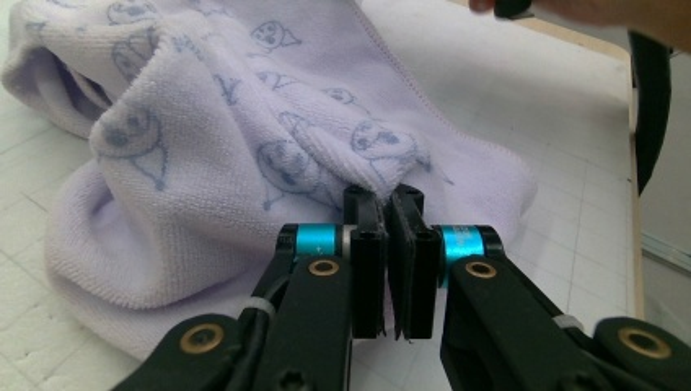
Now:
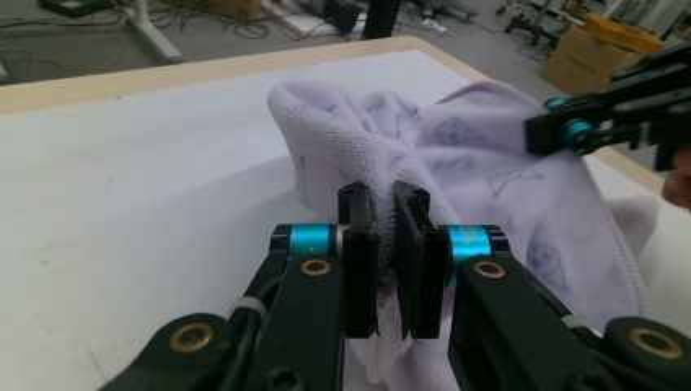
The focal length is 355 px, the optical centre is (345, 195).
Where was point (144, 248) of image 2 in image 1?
out of view
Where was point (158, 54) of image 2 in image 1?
out of view
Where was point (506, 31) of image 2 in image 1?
out of view
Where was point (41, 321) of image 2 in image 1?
out of view
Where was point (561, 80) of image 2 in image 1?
out of view
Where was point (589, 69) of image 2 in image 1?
out of view
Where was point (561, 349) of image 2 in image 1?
on the gripper
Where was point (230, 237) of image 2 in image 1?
out of view
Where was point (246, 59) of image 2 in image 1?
out of view
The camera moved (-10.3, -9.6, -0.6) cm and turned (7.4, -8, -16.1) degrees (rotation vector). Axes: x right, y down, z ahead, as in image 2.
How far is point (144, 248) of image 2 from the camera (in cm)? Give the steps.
Match in image 1: out of view, so can't triangulate
Depth by eye: about 19.2 cm
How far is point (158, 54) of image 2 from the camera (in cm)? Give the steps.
Match in image 1: out of view, so can't triangulate
Depth by eye: about 153.2 cm
